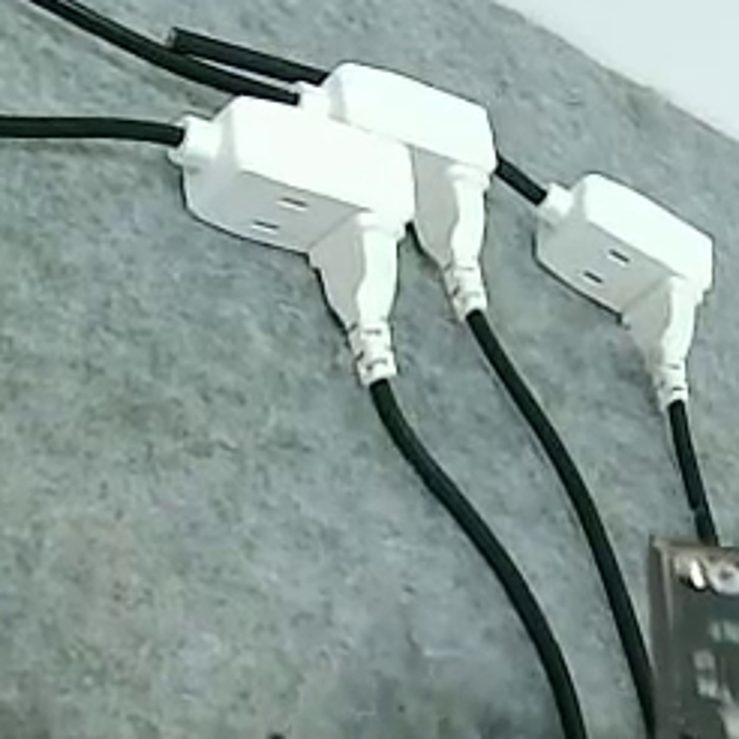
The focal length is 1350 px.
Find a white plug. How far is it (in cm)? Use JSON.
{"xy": [608, 244], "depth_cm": 40.2}
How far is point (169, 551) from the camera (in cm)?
25.8
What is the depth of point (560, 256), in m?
0.411
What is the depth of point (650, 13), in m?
0.530
